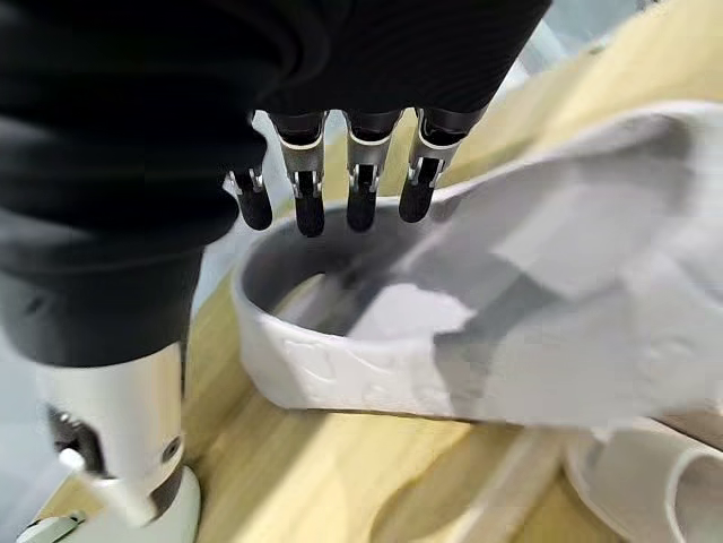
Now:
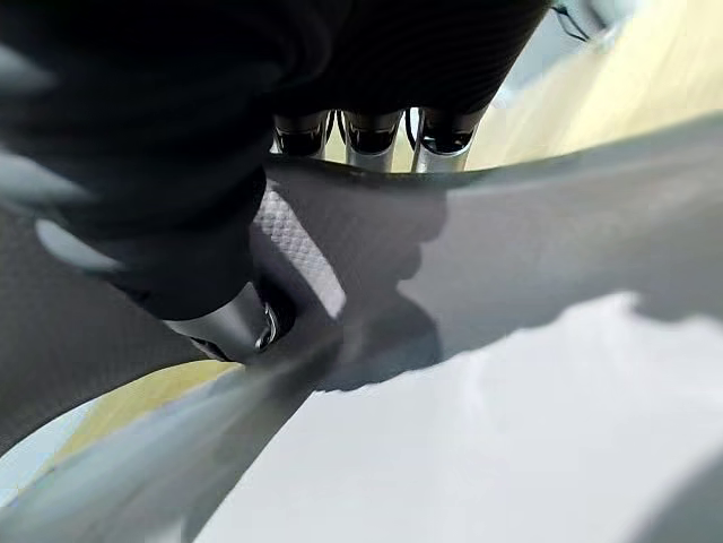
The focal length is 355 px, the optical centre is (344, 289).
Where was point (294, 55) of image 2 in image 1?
on the gripper
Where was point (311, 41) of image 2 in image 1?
on the gripper
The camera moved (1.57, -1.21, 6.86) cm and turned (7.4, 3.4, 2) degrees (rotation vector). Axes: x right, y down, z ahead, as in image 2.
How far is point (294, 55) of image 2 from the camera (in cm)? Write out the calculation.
Match in image 1: it moves with the camera, so can't triangulate
Depth by eye ≈ 5.3 cm
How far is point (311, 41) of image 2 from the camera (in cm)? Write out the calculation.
Match in image 1: it moves with the camera, so can't triangulate
Depth by eye ≈ 5.2 cm
